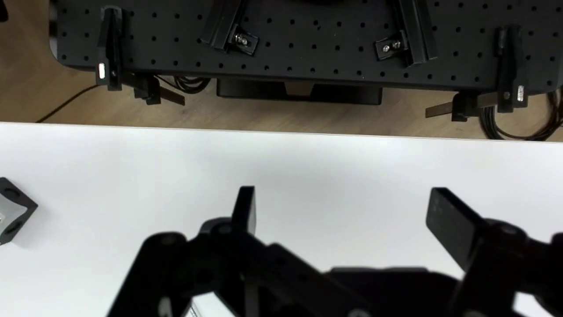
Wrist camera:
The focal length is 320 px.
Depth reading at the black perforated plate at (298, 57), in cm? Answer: 42.2 cm.
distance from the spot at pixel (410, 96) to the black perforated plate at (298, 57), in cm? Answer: ~92.4 cm
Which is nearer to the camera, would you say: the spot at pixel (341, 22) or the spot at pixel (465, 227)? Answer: The spot at pixel (465, 227) sits closer.
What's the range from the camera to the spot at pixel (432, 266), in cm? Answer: Approximately 50.3 cm.
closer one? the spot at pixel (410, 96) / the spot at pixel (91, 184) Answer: It looks like the spot at pixel (91, 184) is nearer.
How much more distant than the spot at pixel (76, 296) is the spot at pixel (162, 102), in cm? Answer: Looks like 72.2 cm.
